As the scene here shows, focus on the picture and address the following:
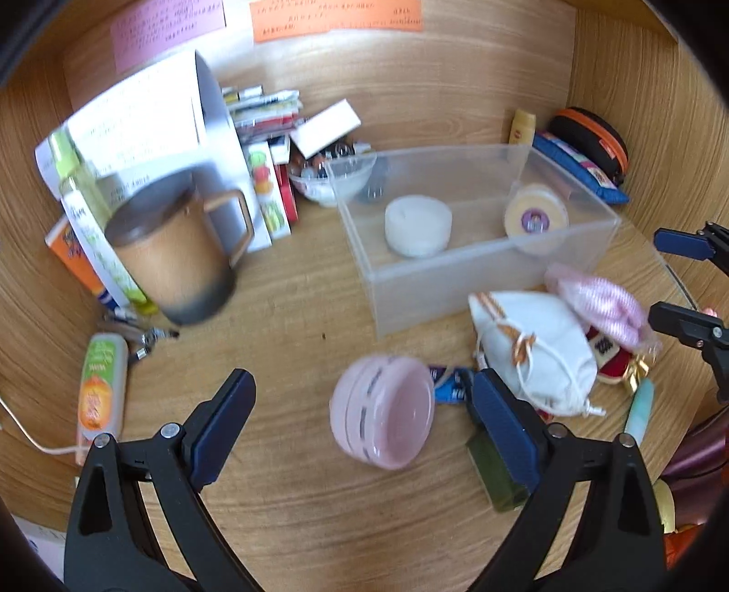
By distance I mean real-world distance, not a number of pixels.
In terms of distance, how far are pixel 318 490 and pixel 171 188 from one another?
0.235m

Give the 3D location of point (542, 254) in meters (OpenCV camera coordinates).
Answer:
(0.138, -0.031, 0.184)

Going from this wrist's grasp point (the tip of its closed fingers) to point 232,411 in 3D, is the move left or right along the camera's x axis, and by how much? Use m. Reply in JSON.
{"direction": "left", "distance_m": 0.046}

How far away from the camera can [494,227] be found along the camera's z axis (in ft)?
0.932

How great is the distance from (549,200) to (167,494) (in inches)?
11.73

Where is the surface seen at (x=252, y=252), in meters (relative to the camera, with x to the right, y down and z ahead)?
(-0.120, -0.046, 0.282)

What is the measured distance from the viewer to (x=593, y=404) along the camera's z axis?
15.2 cm

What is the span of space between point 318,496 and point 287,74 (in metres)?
0.407

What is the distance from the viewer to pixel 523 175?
299 millimetres

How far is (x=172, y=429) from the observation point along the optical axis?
0.208 ft

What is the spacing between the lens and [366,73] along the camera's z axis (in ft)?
0.889

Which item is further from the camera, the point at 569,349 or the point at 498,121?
the point at 498,121

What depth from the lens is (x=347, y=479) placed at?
0.475ft

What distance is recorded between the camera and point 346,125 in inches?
10.09

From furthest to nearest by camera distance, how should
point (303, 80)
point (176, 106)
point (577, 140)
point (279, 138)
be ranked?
point (577, 140) → point (303, 80) → point (279, 138) → point (176, 106)

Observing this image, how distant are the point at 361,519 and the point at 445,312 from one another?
0.161m

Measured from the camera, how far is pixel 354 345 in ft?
0.677

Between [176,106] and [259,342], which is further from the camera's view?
[259,342]

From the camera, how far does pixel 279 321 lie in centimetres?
22.4

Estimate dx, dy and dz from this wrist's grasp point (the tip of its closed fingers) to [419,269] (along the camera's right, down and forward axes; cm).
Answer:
(3.1, -4.9, 2.5)

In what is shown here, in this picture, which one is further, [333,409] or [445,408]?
[445,408]

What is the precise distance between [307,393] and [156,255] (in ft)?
0.486

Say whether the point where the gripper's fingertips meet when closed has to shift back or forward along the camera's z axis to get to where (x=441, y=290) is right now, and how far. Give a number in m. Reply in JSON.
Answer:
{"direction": "forward", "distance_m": 0.054}

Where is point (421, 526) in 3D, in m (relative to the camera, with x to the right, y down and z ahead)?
(0.034, 0.138, 0.121)

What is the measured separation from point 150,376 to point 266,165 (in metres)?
0.223

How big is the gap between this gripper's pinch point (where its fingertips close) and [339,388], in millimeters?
17

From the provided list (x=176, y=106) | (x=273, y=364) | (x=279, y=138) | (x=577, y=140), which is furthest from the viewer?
(x=577, y=140)
